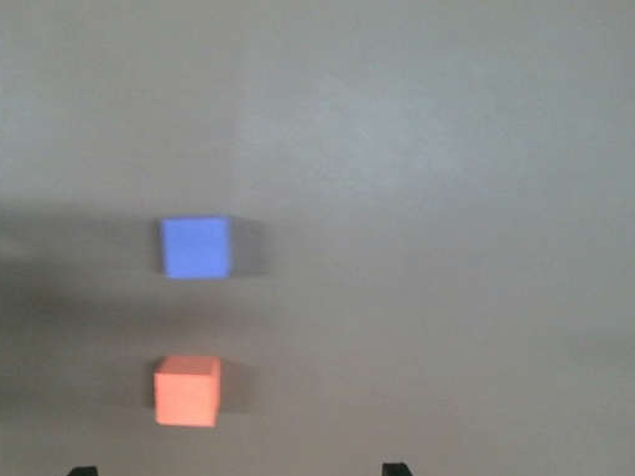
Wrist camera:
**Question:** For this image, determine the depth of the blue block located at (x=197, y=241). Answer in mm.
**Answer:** About 484 millimeters

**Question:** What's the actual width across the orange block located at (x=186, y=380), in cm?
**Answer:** About 7.2 centimeters

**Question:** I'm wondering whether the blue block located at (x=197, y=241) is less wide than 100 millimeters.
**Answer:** Yes

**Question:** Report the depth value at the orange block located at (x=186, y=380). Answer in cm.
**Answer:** About 53.2 centimeters

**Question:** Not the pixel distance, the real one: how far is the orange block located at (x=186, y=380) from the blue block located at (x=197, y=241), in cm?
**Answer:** About 15.7 centimeters

